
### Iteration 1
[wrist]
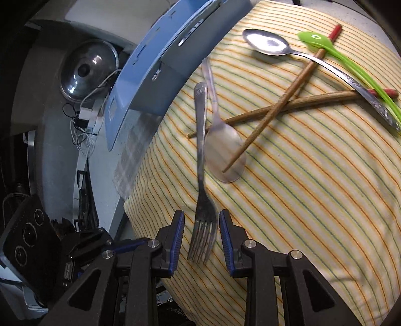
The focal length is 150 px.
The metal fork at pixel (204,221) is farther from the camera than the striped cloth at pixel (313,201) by 50 mm.

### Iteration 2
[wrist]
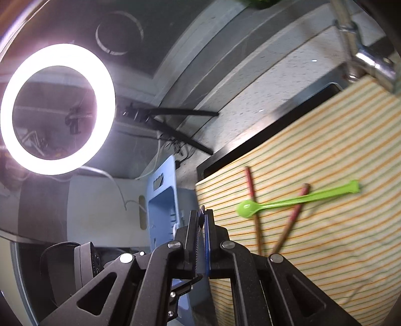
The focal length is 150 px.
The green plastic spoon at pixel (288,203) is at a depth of 164 mm.
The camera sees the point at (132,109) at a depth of 261 mm.
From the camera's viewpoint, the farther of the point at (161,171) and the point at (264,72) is the point at (161,171).
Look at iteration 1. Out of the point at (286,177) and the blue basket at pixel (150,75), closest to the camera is the point at (286,177).

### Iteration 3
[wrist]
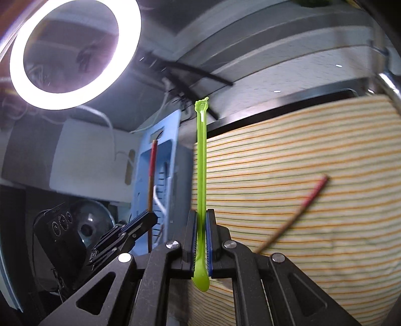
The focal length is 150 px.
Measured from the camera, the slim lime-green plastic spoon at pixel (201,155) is 120 mm away.
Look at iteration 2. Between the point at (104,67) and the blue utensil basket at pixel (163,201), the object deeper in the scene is the blue utensil basket at pixel (163,201).
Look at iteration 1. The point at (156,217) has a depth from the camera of 179 mm.
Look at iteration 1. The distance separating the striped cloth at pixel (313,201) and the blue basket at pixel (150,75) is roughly 199 mm.
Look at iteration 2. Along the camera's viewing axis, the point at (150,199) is 395 mm out.
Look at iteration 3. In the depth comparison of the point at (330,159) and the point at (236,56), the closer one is the point at (330,159).
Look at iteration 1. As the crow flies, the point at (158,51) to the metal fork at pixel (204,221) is 335 mm.
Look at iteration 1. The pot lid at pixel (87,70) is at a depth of 402 mm.
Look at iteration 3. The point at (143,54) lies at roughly 208 mm from the camera.
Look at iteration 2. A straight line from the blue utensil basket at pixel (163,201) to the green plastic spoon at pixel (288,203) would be 320 mm long.
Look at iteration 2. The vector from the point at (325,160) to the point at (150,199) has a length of 389 mm.
